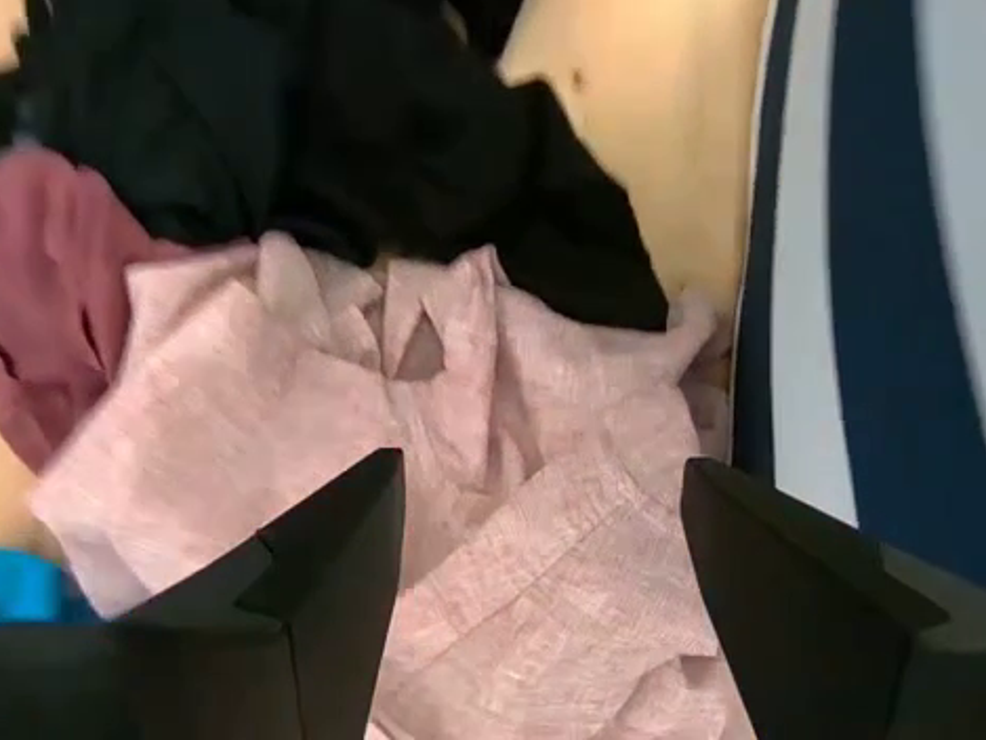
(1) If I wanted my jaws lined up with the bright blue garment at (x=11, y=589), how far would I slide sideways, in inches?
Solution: Left by 8.7 in
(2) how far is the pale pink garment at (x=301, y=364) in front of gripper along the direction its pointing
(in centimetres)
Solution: 18.0 cm
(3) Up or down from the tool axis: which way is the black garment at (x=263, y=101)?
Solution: Up
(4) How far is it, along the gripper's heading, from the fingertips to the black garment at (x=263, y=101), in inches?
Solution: 8.8 in
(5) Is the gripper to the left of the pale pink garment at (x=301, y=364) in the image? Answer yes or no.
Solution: No
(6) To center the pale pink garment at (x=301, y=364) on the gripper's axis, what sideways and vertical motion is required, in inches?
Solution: Left by 3.5 in, down by 1.8 in
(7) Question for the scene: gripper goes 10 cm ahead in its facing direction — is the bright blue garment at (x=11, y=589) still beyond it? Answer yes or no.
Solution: Yes
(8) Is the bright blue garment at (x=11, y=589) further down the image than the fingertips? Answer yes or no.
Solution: Yes
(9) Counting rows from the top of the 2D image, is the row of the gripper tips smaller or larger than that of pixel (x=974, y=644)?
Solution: Smaller
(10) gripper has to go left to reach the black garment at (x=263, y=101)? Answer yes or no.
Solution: Yes
